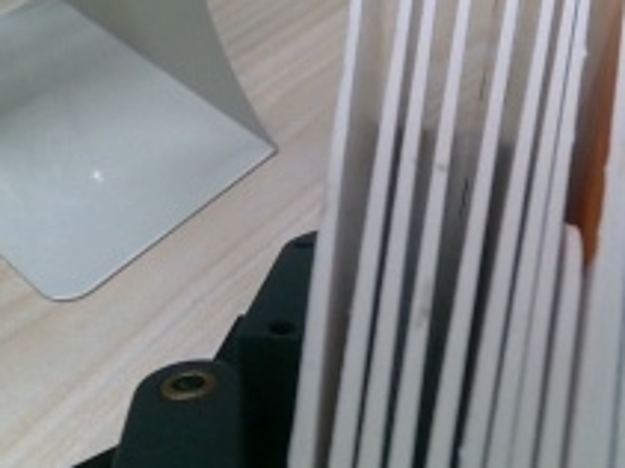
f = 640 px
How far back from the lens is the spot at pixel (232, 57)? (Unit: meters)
around 0.258 meters

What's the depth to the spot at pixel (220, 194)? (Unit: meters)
around 0.215 meters

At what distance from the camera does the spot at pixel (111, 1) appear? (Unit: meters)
around 0.247 meters

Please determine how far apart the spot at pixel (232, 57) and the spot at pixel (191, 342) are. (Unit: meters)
around 0.123 meters

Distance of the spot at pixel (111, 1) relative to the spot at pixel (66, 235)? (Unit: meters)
around 0.094 meters

